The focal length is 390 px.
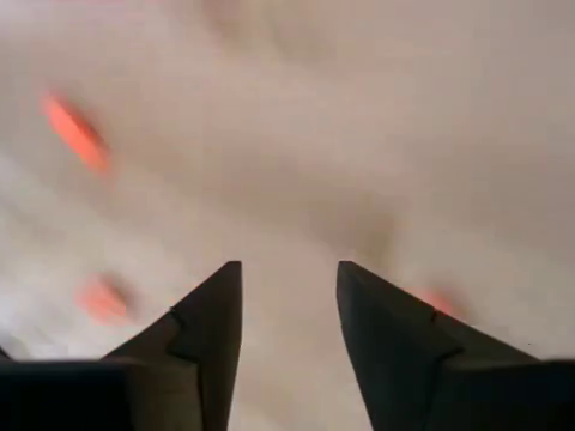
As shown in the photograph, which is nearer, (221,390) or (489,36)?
(221,390)

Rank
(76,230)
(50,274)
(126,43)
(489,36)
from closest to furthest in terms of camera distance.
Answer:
(489,36) → (126,43) → (76,230) → (50,274)

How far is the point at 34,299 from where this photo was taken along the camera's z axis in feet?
1.418

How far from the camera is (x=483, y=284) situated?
186mm

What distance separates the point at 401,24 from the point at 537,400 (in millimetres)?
173

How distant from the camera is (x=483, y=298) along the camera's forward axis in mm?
188

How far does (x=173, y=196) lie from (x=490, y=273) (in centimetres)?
20.2

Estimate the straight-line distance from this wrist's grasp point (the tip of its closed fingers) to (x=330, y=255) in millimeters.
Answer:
116

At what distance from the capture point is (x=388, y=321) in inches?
3.02

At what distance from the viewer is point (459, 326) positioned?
7.3 cm

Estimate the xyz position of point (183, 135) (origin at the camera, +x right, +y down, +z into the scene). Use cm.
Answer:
(-7.0, -5.4, 25.8)

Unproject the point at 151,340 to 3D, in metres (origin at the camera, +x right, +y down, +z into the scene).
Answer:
(-0.022, 0.020, 0.061)

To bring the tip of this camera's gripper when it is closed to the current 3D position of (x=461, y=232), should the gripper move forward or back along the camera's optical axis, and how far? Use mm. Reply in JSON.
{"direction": "forward", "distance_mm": 76}

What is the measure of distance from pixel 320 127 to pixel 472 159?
75 millimetres

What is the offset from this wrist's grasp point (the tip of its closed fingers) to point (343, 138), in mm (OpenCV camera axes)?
(26, -58, 94)

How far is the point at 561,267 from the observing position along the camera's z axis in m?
0.170

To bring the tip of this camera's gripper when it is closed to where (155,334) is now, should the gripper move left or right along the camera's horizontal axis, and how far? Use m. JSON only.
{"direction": "left", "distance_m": 0.024}

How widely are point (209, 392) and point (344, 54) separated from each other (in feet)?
0.574

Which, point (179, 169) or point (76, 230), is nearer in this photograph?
point (179, 169)

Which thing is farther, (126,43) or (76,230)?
(76,230)

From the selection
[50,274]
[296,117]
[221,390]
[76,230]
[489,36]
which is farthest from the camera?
[50,274]

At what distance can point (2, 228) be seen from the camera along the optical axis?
0.434 m

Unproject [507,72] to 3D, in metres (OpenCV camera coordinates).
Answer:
(0.089, -0.058, 0.164)

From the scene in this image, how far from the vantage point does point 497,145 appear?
17.1cm

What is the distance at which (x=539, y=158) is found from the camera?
6.49 inches

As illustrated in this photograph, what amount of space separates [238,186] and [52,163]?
0.220 m

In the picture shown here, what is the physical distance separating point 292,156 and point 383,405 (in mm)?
159
